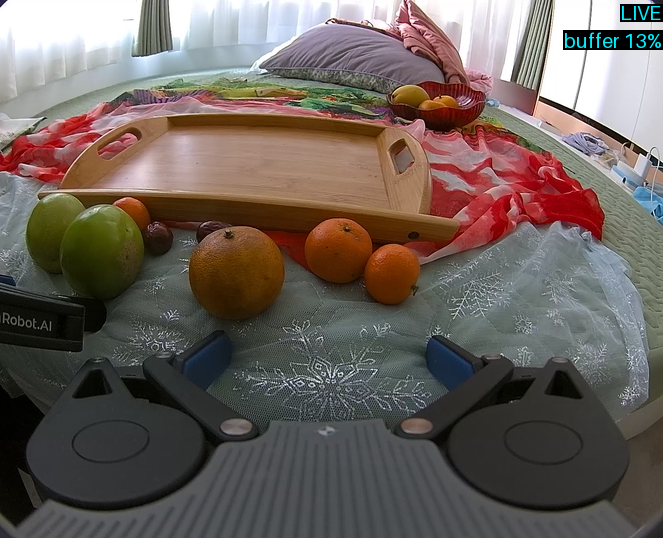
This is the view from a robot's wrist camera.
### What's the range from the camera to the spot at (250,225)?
~20.9 cm

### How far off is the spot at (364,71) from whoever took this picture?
~85.4 cm

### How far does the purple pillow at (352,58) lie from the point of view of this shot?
~86.4 cm

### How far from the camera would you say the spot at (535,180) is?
~36.8 cm

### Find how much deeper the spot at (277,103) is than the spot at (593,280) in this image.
~34.1 cm

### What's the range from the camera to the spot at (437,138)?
~45.1 cm

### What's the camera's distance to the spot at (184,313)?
~15.2 cm

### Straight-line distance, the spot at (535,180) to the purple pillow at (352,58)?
~78.0 cm

